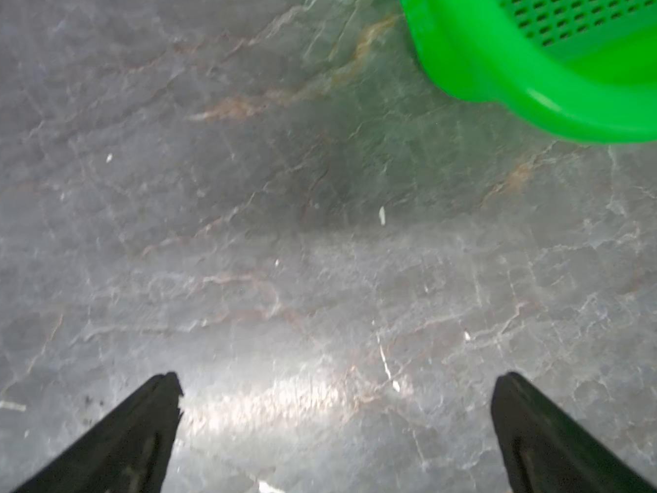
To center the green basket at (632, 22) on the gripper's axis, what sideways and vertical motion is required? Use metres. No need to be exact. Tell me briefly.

It's 0.18 m right and 0.09 m up.

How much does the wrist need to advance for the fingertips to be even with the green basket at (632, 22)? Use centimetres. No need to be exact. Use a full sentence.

The green basket at (632, 22) lies ahead of the gripper tips, along the gripper axis, by 16 cm.

